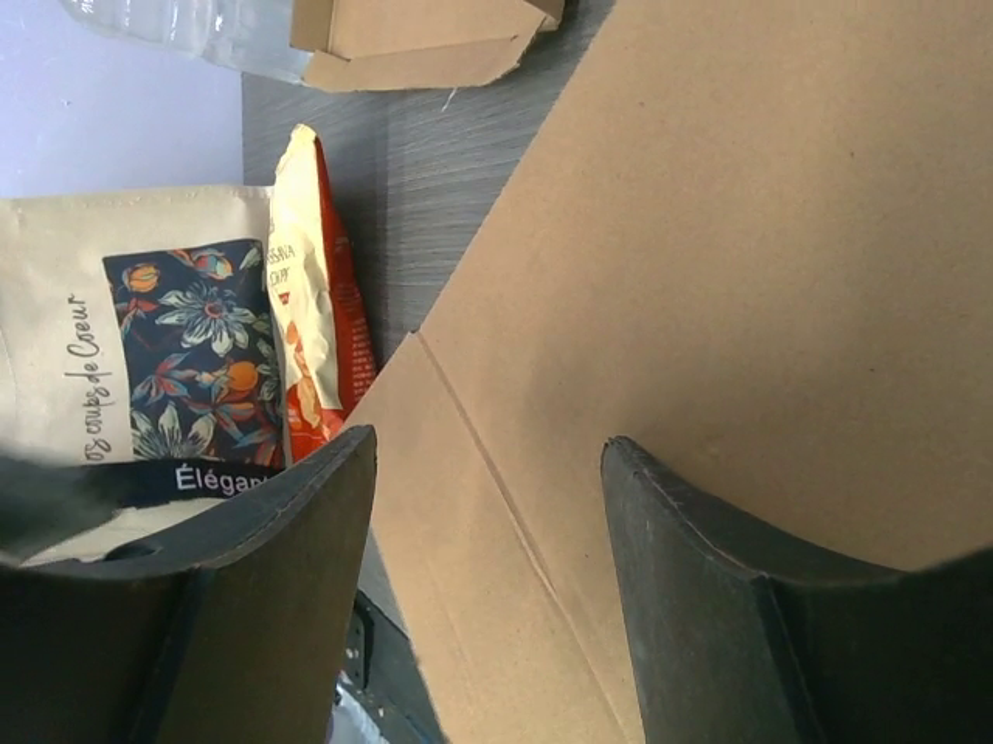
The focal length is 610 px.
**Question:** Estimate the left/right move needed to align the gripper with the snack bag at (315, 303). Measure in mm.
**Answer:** Left by 120 millimeters.

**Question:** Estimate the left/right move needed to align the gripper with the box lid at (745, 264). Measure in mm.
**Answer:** Right by 58 millimeters.

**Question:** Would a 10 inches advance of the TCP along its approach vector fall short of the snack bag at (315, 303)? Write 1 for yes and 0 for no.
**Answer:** 0

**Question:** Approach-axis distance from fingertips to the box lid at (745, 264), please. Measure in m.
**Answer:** 0.023 meters.

